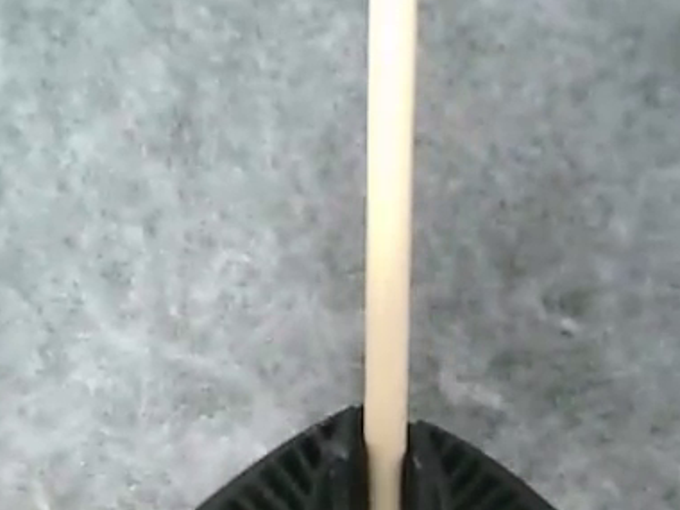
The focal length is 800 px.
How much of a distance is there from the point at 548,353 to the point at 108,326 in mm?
85

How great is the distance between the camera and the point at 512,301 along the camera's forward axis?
127 millimetres

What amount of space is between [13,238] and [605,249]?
11.6 centimetres

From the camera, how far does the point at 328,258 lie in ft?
0.462

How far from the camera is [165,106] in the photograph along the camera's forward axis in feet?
0.509

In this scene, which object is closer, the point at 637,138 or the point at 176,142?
the point at 637,138

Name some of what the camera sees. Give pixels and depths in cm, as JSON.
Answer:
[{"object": "single chopstick", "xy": [391, 151], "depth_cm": 11.7}]

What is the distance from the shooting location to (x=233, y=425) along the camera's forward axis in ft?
0.488

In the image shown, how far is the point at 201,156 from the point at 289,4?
0.101ft

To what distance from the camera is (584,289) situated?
4.82 inches

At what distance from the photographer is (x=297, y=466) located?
11.4cm

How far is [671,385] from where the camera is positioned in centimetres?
11.7

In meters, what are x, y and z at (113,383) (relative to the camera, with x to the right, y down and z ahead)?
(-0.043, 0.025, 0.160)

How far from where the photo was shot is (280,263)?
5.70 inches

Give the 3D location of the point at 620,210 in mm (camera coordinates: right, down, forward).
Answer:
(43, -7, 120)

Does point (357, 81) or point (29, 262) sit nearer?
point (357, 81)

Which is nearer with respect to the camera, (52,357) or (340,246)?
(340,246)

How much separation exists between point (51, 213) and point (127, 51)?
35 millimetres
